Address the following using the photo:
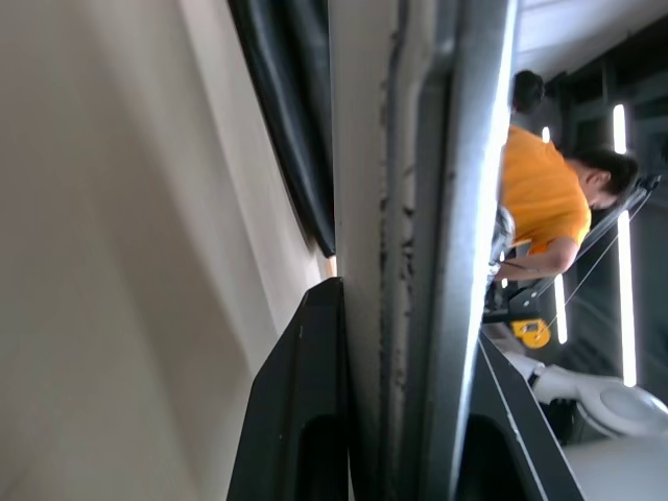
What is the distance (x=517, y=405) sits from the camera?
64 millimetres

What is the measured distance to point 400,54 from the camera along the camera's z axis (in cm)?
4.8

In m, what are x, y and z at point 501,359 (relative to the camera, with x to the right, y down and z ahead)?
(0.029, 0.019, 0.071)

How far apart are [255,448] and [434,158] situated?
4.7cm

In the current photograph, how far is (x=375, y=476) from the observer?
62mm

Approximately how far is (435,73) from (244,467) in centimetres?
5.7

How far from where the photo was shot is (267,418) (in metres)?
0.06

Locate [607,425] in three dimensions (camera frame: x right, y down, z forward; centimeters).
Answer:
(21.5, 13.8, 31.9)

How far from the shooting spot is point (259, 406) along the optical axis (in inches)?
2.44

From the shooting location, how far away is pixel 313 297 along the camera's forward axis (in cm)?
7.7

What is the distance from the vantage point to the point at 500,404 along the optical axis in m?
0.06

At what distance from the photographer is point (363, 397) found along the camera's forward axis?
6.1cm

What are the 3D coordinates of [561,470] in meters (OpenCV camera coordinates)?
(0.032, 0.031, 0.057)

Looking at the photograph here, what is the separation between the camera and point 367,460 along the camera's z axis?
0.06 m
